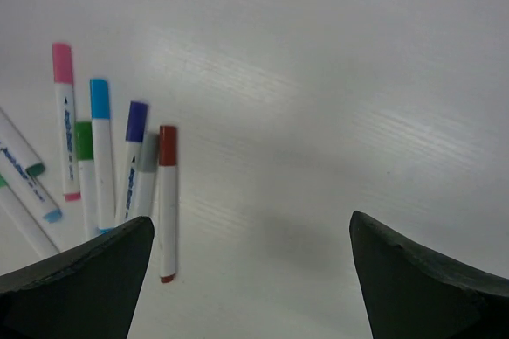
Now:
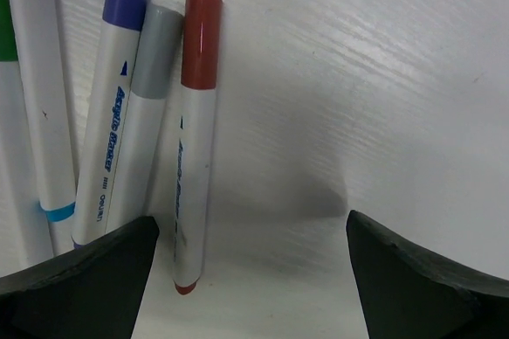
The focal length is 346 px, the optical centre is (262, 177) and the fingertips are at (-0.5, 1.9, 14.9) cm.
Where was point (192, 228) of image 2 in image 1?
[166, 239]
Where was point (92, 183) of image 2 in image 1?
[120, 214]
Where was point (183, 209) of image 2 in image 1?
[160, 228]
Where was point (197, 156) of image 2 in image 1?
[166, 200]
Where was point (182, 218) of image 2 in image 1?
[159, 233]
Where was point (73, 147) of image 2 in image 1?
[113, 197]
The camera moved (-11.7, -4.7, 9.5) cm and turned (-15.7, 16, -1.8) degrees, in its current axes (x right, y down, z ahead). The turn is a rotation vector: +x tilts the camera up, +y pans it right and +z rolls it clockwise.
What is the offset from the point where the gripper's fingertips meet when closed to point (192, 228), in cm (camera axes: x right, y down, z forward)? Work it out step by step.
In image 1: (166, 239)
Lens distortion: small
Corrected for the turn = (166, 239) rotated by (15.7, -16, 1.8) degrees = (51, 140)
Disparity in x = 51 - 192 = -141 px
Pixels from centre = 51 - 262 = -211 px
Depth = (focal length × move right - pixels from centre × move ahead) / disparity = (346 × (-11.7) - (-211) × 9.5) / (-141) = (-4048.2 - (-2004.5)) / (-141) = -2043.7 / (-141) = 14.5 cm
Right of the camera = (x - centre x) × depth / focal length = (192 - 262) × 14.5 / 346 = -2.9 cm
Down from the camera = (y - centre y) × depth / focal length = (228 - 177) × 14.5 / 346 = 2.1 cm
From the fingertips = (right, down, depth) - fingertips = (-2.9, 2.1, 14.5) - (-0.5, 1.9, 14.9) = (-2.4, 0.2, -0.4) cm
Between the fingers? maybe
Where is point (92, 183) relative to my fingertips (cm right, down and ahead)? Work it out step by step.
In image 1: (120, 214)
Lens distortion: small
Corrected for the turn = (120, 214) rotated by (15.7, -16, 1.8) degrees = (-14, 109)
Disparity in x = -14 - 92 = -106 px
Pixels from centre = -14 - 262 = -276 px
Depth = (focal length × move right - pixels from centre × move ahead) / disparity = (346 × (-11.7) - (-276) × 9.5) / (-106) = (-4048.2 - (-2622)) / (-106) = -1426.2 / (-106) = 13.5 cm
Right of the camera = (x - centre x) × depth / focal length = (92 - 262) × 13.5 / 346 = -6.6 cm
Down from the camera = (y - centre y) × depth / focal length = (183 - 177) × 13.5 / 346 = 0.2 cm
From the fingertips = (right, down, depth) - fingertips = (-6.6, 0.2, 13.5) - (-0.5, 1.9, 14.9) = (-6.1, -1.7, -1.4) cm
Between the fingers? no
